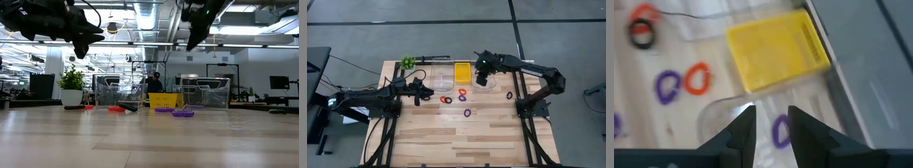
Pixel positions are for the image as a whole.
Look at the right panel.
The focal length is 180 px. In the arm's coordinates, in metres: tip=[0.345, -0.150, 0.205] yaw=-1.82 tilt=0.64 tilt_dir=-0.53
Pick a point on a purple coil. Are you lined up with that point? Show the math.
Purple coil: at (781, 131)
Spot straight below the gripper: (736, 121)
Offset right in the picture ≈ 0.081 m
Offset up in the picture ≈ -0.017 m
Picture right, in the arm's axes = (cos(yaw), sin(yaw)) = (cos(-1.82), sin(-1.82)) = (-0.247, -0.969)
Picture up, in the arm's axes = (-sin(yaw), cos(yaw)) = (0.969, -0.247)
Move = offset right × picture right + offset up × picture up = 0.081 × (-0.247, -0.969) + (-0.017) × (0.969, -0.247) = (-0.036, -0.074) m
Goal = tip + move = (0.345, -0.150) + (-0.036, -0.074) = (0.309, -0.224) m
Length of the move = √((-0.036)² + (-0.074)²) = 0.082 m
Lined up (within 0.02 m)? 0.082 ≥ 0.02, so no
